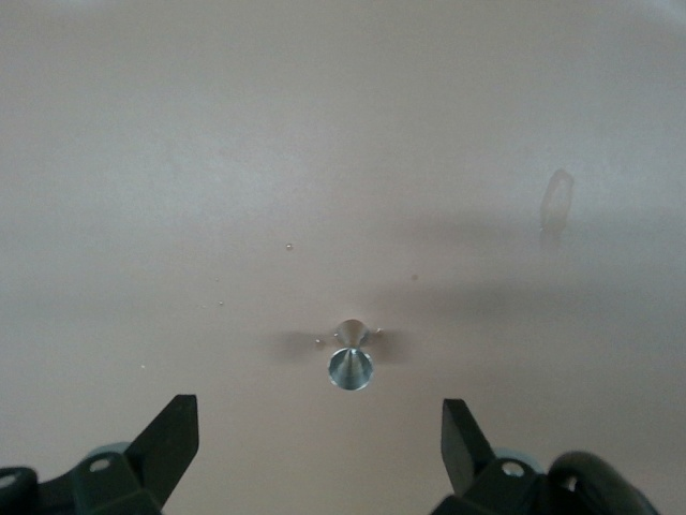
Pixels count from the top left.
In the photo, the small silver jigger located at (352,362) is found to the right of the gripper.
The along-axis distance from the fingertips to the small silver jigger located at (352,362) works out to 28 cm.
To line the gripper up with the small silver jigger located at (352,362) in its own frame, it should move 2 cm to the right and 7 cm down.
